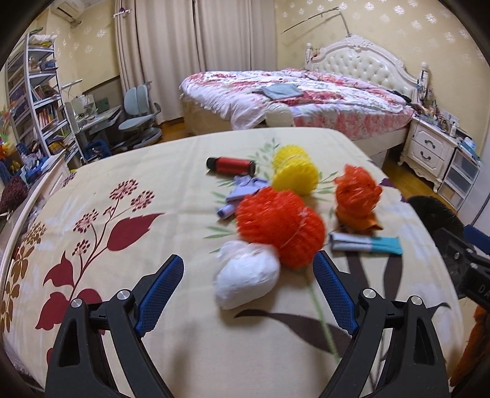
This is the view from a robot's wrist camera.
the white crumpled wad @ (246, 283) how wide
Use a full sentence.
In reality, the white crumpled wad @ (246, 283) is 4.3 cm wide.

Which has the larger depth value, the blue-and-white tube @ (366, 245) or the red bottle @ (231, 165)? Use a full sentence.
For the blue-and-white tube @ (366, 245) versus the red bottle @ (231, 165), the deeper object is the red bottle.

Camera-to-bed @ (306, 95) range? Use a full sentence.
The bed @ (306, 95) lies at roughly 68.5 cm from the camera.

